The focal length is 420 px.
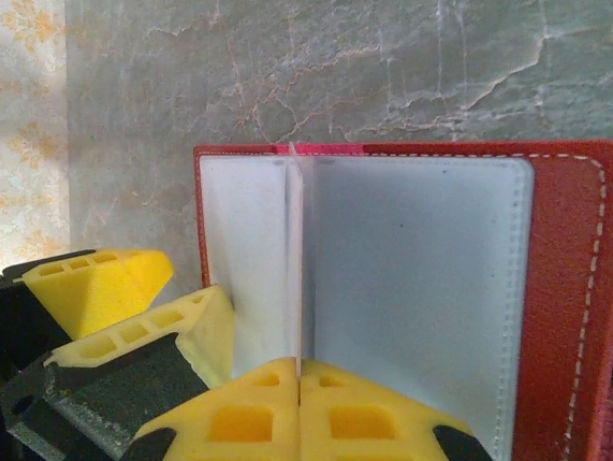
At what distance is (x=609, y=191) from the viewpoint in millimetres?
69

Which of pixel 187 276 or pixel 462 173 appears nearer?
pixel 462 173

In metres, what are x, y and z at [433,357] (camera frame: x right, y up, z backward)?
(0.030, -0.030, -0.099)

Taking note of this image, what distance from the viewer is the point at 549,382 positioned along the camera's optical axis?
79mm

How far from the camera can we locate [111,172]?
0.345 meters

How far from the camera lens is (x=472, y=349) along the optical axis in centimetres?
9.1

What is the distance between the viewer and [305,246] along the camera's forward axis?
0.439 ft

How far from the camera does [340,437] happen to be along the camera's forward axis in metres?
0.073

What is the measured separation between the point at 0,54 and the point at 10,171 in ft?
0.454

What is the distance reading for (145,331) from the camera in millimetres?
139

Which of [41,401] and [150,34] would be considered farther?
[150,34]

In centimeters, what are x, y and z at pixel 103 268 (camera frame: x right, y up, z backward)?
(-9.4, -1.7, -19.3)

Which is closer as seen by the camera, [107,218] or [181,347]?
[181,347]

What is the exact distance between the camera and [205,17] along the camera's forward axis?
0.607ft

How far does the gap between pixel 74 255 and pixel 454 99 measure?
18.7 cm

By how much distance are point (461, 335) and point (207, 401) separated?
0.055 m

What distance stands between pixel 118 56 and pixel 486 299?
312 millimetres

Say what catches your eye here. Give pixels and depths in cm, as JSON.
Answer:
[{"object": "credit card", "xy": [295, 247], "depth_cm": 13.7}]
